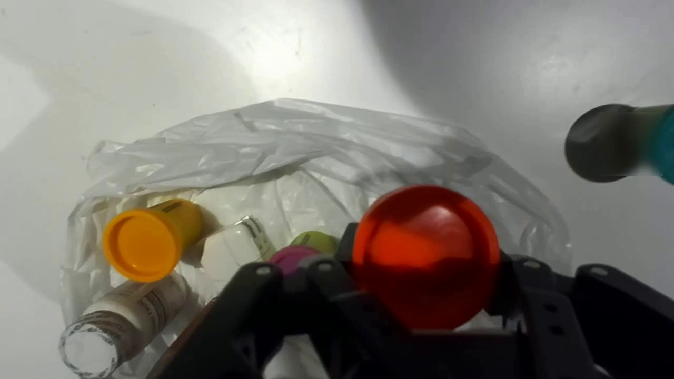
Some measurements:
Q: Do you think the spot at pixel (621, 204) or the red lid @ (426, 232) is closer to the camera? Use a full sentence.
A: Of the red lid @ (426, 232) and the spot at pixel (621, 204), the one nearer the lens is the red lid @ (426, 232).
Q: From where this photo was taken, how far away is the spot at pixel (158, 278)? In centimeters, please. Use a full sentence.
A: The z-distance from the camera to the spot at pixel (158, 278) is 25.6 cm.
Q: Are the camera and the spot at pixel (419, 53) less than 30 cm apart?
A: yes
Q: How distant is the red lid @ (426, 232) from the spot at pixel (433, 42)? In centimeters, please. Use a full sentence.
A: The segment joining the spot at pixel (433, 42) and the red lid @ (426, 232) has a length of 16.7 cm.
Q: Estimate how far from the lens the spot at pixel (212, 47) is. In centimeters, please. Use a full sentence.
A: The camera is separated from the spot at pixel (212, 47) by 27.3 cm.
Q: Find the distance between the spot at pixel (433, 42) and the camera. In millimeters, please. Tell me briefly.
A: The spot at pixel (433, 42) sits 256 mm from the camera.
